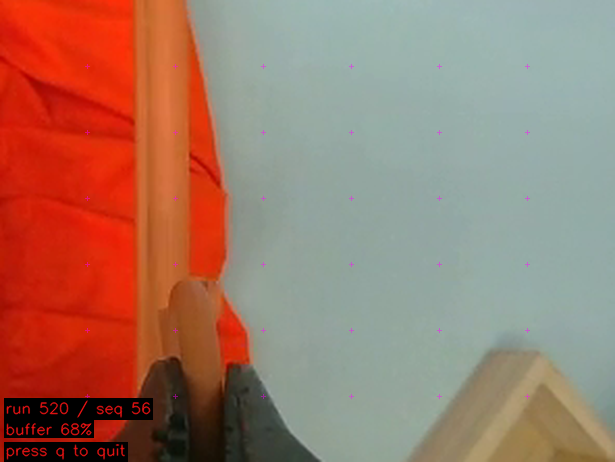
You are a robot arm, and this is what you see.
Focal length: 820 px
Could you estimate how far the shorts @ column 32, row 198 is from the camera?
About 43.6 centimetres.

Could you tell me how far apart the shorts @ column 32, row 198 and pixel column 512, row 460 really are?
About 38.5 centimetres.

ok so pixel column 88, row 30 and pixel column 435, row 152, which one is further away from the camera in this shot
Pixel column 435, row 152.

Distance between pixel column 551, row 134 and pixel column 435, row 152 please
About 11.2 centimetres.

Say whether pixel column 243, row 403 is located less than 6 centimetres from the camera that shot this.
No.

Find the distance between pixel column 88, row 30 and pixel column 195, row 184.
About 10.6 centimetres.

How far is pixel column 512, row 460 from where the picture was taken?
About 59.6 centimetres.

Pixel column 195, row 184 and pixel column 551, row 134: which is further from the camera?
Pixel column 551, row 134.

